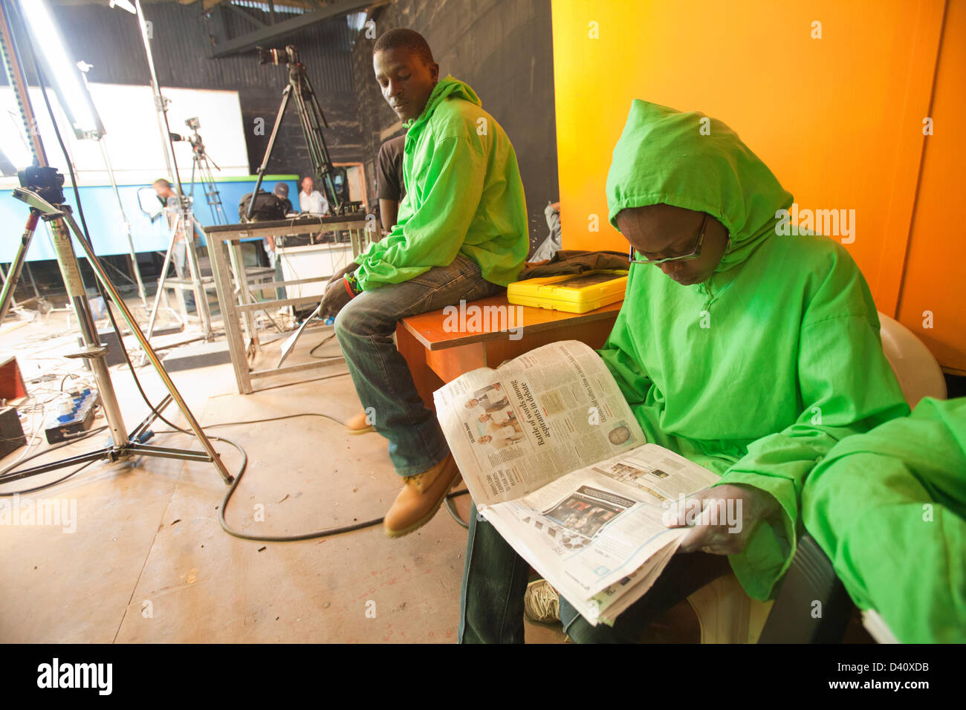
- How far do you reckon the open newspaper page @ x=603, y=526 is from point x=898, y=238?
[A] 34.9 cm
[B] 53.3 cm
[C] 81.5 cm
[D] 124.6 cm
- C
- Which is further off, the tripod @ x=308, y=125 or the open newspaper page @ x=603, y=526?
[A] the tripod
[B] the open newspaper page
- A
- What is the distance between the camera and the newspaper?
[A] 98.2 cm
[B] 200.3 cm
[C] 140.3 cm
[D] 286.0 cm
- A
- Along the viewing direction, how far away is the yellow plastic case?
[A] 135.3 cm
[B] 76.4 cm
- A
